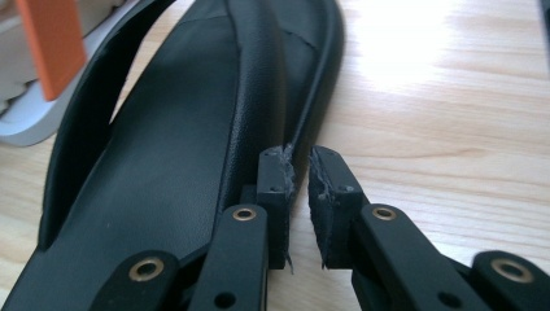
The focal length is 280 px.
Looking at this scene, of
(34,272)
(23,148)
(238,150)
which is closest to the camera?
(238,150)

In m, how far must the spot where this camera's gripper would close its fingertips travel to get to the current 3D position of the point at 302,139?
0.02

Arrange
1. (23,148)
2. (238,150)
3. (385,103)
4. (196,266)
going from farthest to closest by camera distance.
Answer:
(23,148) > (385,103) > (238,150) > (196,266)

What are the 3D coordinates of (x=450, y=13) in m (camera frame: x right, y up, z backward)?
(0.119, 0.096, -0.187)

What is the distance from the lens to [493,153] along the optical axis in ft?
0.45

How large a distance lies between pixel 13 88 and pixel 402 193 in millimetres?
243

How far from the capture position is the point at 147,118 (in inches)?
6.38

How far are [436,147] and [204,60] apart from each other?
140 millimetres

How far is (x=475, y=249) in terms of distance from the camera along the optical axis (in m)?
0.12

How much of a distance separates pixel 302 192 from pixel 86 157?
11.2 centimetres

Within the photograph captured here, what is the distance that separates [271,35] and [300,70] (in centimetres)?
5.1

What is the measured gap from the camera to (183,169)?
12.8cm

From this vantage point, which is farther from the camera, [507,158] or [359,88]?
[359,88]

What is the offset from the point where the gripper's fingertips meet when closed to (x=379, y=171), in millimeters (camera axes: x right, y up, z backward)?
(44, 1, -28)

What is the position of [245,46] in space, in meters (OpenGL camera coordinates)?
(-0.010, 0.041, -0.106)

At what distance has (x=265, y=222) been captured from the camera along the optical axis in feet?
0.23

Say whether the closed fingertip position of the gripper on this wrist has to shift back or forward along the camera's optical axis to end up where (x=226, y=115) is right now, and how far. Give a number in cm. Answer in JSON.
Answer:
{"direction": "forward", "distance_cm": 3.4}

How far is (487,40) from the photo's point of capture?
171mm

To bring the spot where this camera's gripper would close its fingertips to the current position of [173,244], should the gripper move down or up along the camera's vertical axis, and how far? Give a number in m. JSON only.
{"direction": "down", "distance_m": 0.023}

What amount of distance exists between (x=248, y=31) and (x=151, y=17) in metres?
0.05

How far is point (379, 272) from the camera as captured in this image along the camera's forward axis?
5.8cm

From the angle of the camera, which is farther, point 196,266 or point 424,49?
point 424,49

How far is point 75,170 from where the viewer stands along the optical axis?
0.14m

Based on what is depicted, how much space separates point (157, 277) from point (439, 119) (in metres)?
0.15

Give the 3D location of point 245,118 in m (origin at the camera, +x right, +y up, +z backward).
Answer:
(-0.010, 0.013, -0.098)

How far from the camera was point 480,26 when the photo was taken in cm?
17.8

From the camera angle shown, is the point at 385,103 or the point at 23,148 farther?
the point at 23,148
